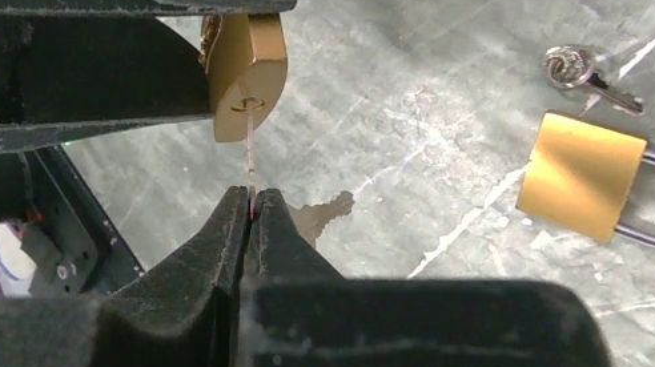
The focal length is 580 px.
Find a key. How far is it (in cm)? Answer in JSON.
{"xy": [573, 71], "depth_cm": 19.5}
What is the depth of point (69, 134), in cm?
18.2
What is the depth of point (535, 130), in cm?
20.6
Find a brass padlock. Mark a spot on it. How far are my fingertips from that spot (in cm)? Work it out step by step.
Where the fingertips would meet: at (256, 200), depth ≈ 14.9 cm
Brass padlock: at (587, 157), depth ≈ 18.5 cm
Ahead = object depth - fingertip depth = 18.5 - 14.9 = 3.6 cm
Right of the fingertips ≈ 10.5 cm
Down from the fingertips ≈ -0.9 cm
Distance = √(ahead² + right² + down²) = √(3.6² + 10.5² + (-0.9)²) = 11.1 cm
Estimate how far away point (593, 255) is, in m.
0.200
